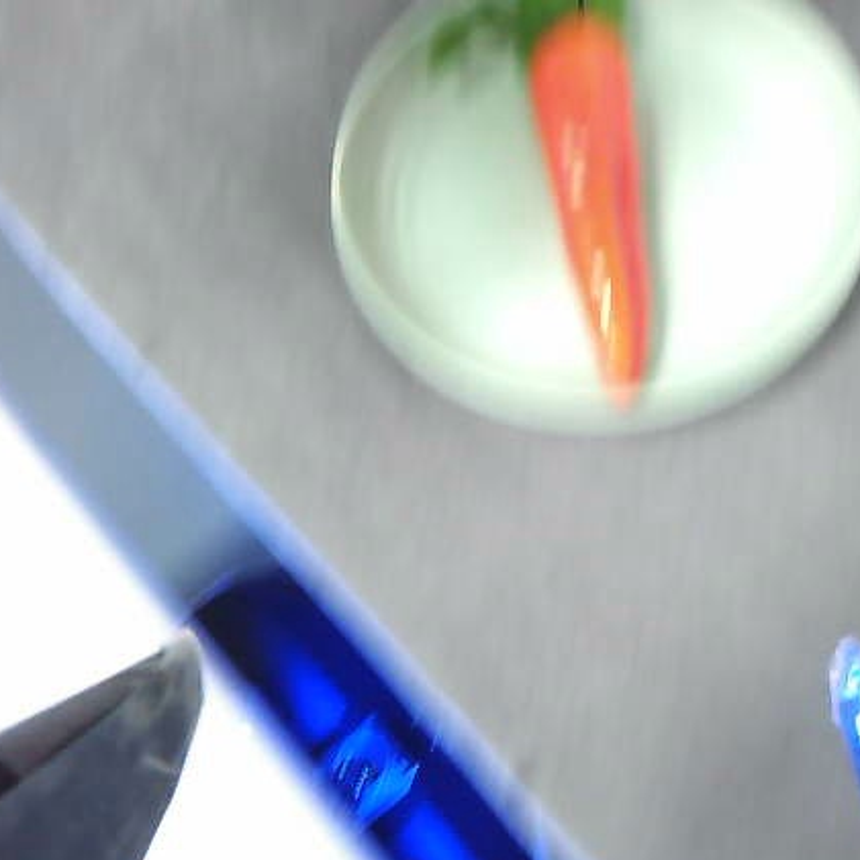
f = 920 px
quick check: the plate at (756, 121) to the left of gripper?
No
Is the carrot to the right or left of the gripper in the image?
right
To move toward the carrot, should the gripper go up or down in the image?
up
